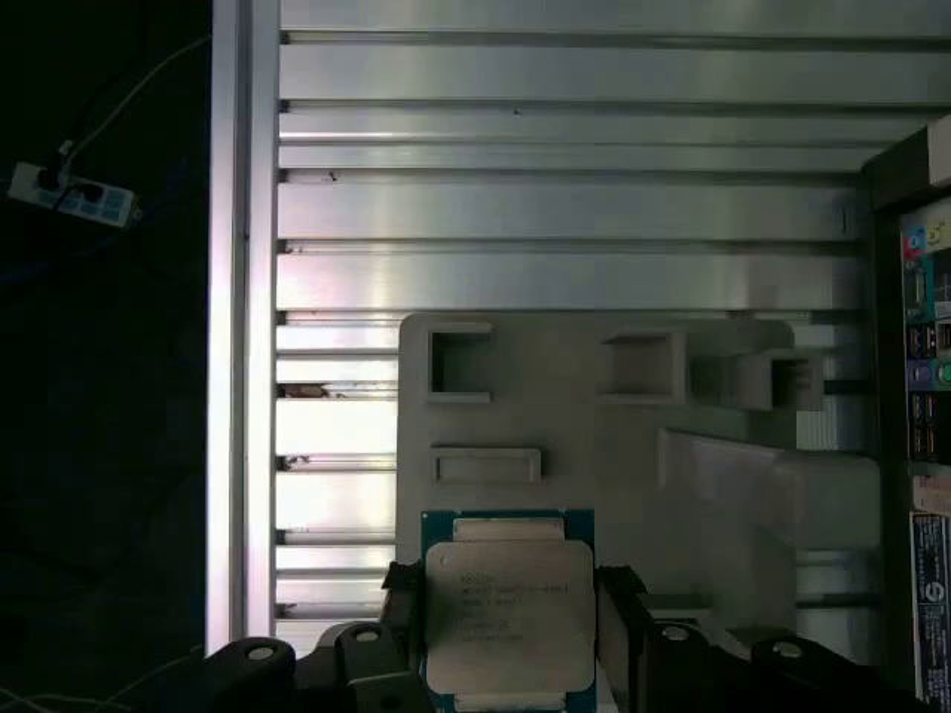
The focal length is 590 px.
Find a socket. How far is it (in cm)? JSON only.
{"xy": [113, 208], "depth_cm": 111.5}
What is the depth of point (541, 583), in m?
0.142
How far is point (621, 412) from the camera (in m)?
0.318
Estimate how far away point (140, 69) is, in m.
1.146
